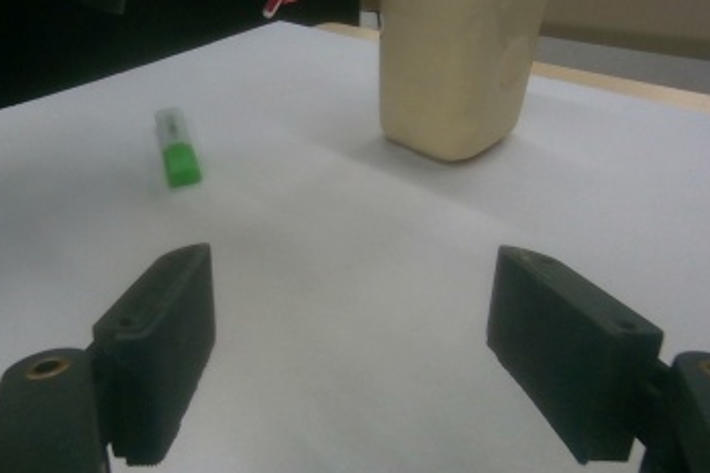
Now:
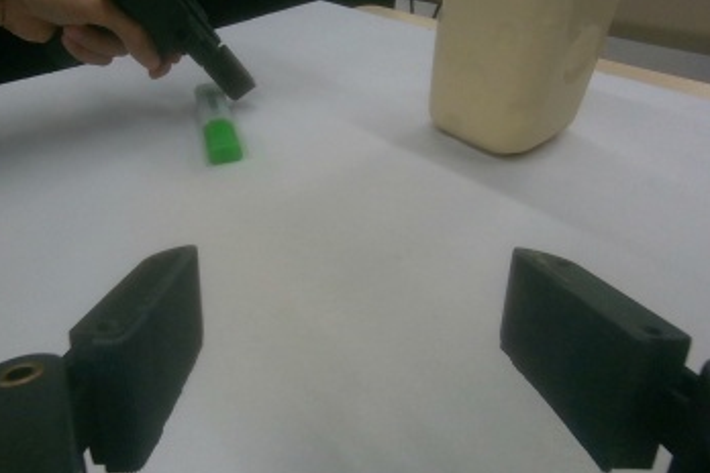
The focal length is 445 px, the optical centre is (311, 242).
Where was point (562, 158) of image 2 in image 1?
[507, 161]
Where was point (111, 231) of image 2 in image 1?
[74, 259]
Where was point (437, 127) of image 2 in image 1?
[388, 138]
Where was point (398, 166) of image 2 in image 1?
[353, 178]
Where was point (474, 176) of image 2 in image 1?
[424, 183]
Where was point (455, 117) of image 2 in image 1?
[405, 128]
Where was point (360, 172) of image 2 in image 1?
[316, 186]
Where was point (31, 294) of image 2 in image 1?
out of view
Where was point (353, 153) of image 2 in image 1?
[310, 169]
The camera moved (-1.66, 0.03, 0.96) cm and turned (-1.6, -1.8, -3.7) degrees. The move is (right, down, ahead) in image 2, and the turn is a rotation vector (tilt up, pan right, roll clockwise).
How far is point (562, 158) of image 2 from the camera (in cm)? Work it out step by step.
In image 1: (507, 161)
Lens distortion: small
Without the rotation = (507, 161) rotated by (1.6, 1.8, 3.7) degrees = (530, 160)
Disparity in x = 530 - 562 = -32 px
Pixels from centre = 530 - 311 = 219 px
Depth = (focal length * move right - pixels from centre * move ahead) / disparity = (445 * (-1.66) - 219 * 0.96) / (-32) = (-738.7 - 210.24) / (-32) = -948.94 / (-32) = 29.7 cm
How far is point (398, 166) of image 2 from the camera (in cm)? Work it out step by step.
In image 1: (353, 178)
Lens distortion: small
Without the rotation = (353, 178) rotated by (1.6, 1.8, 3.7) degrees = (372, 168)
Disparity in x = 372 - 398 = -26 px
Pixels from centre = 372 - 311 = 61 px
Depth = (focal length * move right - pixels from centre * move ahead) / disparity = (445 * (-1.66) - 61 * 0.96) / (-26) = (-738.7 - 58.56) / (-26) = -797.26 / (-26) = 30.7 cm
